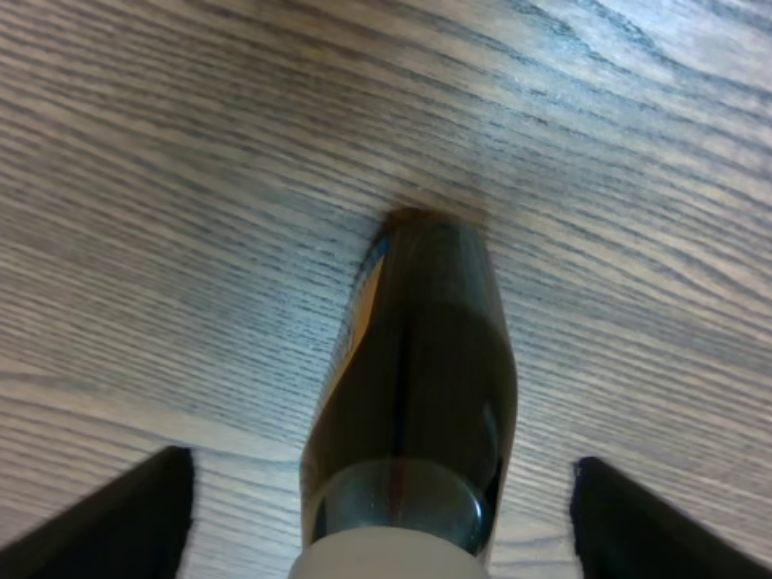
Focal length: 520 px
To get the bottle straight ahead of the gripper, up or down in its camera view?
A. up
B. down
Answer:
A
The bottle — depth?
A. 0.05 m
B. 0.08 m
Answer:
B
